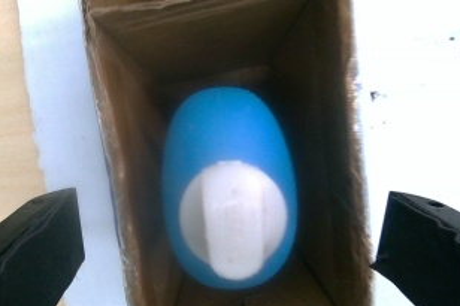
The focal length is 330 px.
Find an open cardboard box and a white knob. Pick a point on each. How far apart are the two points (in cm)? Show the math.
Open cardboard box: at (126, 179), depth ≈ 13.8 cm
White knob: at (235, 220), depth ≈ 9.0 cm
Offset across the image ≈ 4.2 cm
Depth offset = 13.8 − 9.0 = 4.8 cm
Distance = √(offset across the image² + depth offset²) = √(4.2² + 4.8²) = 6.4 cm
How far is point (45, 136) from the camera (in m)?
0.31
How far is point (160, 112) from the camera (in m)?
0.24
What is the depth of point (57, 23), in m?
0.29
